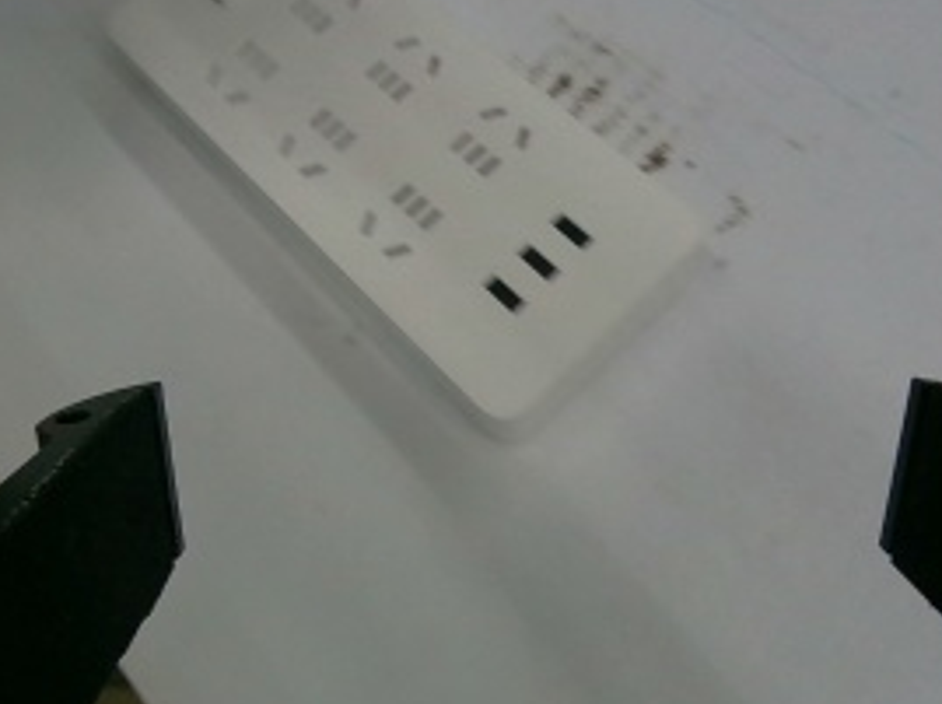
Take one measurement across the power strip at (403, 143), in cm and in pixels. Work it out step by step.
Physical size ~ 8.5 cm
Edge pixels: (307, 237), (493, 56)
Size in pixels = sqrt((493 - 307)**2 + (237 - 56)**2) = 260 px
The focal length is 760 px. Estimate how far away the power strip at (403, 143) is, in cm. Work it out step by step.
Distance from the camera = focal length * physical size / size in pixels = 760 * 8.5 / 260 = 24.8 cm
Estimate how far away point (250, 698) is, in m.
0.224
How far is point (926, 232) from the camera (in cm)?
24.0
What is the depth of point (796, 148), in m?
0.255
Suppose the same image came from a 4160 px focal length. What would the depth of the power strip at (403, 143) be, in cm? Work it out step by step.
Distance from the camera = focal length * physical size / size in pixels = 4160 * 8.5 / 260 = 136.0 cm
